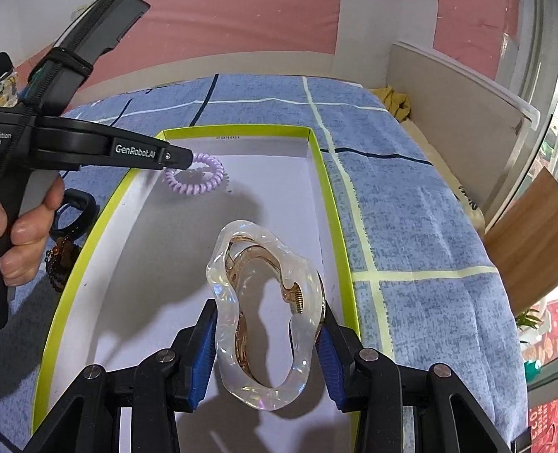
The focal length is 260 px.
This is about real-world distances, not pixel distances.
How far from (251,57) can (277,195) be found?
128.3 cm

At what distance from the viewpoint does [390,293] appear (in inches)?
5.81

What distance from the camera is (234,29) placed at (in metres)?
1.01

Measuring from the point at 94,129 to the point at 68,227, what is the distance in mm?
135

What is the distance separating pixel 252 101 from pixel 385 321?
1.154ft

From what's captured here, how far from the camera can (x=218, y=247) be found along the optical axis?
0.12 m

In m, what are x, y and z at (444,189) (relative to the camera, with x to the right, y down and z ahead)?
(0.177, -0.041, 0.228)

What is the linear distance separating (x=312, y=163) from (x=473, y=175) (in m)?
0.68

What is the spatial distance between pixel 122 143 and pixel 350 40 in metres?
1.40

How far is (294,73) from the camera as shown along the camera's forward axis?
1.20 metres

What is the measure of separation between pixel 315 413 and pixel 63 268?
0.18m

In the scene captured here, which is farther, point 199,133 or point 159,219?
point 199,133

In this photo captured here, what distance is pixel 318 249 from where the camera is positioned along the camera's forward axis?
16.8 centimetres

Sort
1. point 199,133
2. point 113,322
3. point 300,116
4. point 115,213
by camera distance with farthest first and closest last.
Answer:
point 300,116 → point 199,133 → point 115,213 → point 113,322

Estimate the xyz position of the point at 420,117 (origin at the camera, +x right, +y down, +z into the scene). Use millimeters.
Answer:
(598, -466, 879)

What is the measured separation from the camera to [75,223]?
0.543 feet

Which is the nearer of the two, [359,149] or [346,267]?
[346,267]

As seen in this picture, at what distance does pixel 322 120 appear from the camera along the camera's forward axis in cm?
32.0

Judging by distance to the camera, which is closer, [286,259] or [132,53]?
[286,259]

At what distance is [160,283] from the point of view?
144 mm

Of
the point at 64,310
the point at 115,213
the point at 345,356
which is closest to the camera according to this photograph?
the point at 345,356

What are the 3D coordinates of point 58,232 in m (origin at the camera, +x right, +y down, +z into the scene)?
(-0.189, 0.001, 0.157)

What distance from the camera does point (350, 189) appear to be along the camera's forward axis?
8.42 inches
